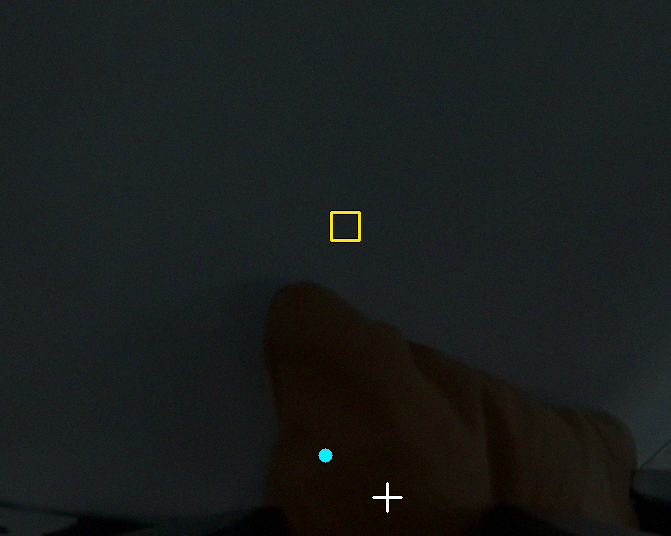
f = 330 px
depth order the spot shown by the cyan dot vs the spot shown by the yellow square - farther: spot shown by the yellow square
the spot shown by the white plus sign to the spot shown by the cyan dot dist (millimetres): 18
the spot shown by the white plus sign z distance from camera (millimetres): 63
